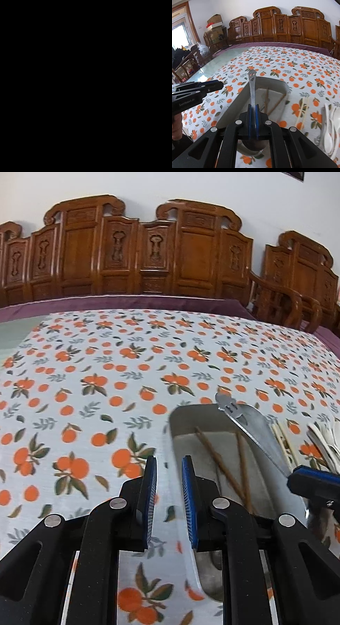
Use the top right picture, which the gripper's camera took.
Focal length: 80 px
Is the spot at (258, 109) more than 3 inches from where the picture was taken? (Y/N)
Y

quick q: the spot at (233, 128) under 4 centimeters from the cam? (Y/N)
N

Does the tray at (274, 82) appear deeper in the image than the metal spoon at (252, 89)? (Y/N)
Y

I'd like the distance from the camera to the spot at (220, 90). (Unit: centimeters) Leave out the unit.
33.6

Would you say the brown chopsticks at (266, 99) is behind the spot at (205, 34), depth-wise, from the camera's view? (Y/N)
N

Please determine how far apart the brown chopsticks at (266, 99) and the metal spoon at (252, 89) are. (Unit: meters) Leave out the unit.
0.113

